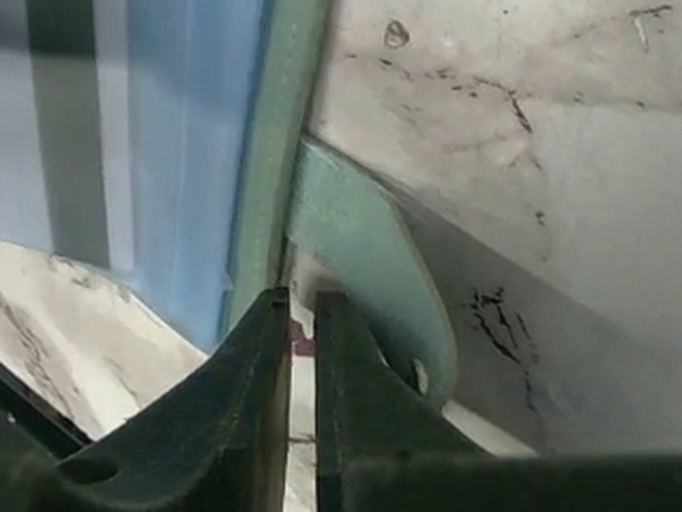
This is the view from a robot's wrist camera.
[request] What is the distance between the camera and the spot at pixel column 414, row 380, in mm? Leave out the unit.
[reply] 142
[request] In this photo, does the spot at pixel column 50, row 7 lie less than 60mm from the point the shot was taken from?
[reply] No.
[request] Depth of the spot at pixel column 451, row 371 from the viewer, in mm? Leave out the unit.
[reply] 138
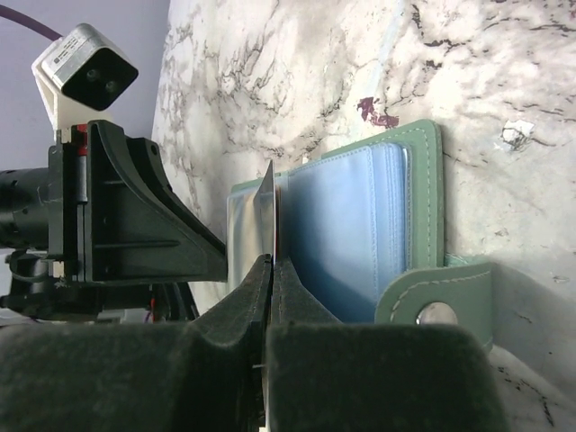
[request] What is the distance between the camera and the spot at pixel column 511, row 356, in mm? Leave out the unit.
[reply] 89
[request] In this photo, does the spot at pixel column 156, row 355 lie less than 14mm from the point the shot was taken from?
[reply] No.
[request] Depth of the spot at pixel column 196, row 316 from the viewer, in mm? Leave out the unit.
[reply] 334
